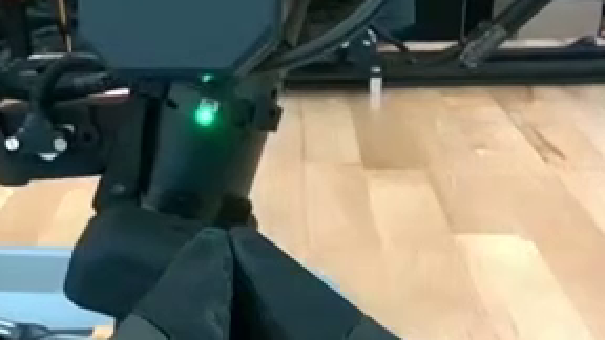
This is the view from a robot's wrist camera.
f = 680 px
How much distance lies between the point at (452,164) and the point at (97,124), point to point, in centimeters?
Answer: My estimate is 40.4 centimeters.
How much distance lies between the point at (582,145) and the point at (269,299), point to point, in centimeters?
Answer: My estimate is 62.0 centimeters.
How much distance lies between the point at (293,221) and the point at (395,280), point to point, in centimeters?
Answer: My estimate is 9.5 centimeters.
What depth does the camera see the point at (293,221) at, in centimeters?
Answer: Roughly 51.1 centimeters.
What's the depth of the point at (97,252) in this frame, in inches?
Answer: Somewhere near 8.8 inches.
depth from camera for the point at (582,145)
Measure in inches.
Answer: I'd estimate 25.6 inches.
